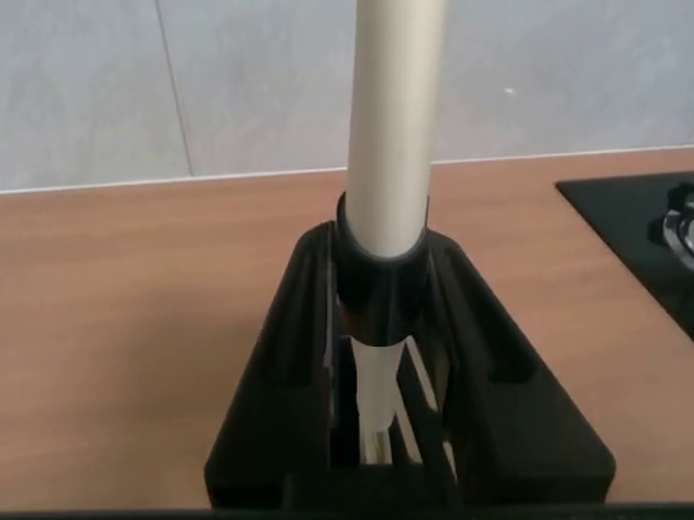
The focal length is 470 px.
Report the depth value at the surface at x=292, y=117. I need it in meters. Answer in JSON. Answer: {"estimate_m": 0.612}
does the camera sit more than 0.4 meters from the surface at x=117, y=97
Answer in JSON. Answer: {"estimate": true}
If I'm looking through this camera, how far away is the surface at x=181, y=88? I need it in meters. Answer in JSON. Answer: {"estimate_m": 0.564}
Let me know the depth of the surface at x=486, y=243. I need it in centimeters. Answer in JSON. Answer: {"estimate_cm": 56.6}
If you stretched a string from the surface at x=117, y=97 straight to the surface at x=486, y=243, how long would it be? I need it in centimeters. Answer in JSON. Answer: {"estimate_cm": 47.2}
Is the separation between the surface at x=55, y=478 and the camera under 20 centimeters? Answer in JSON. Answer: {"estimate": false}
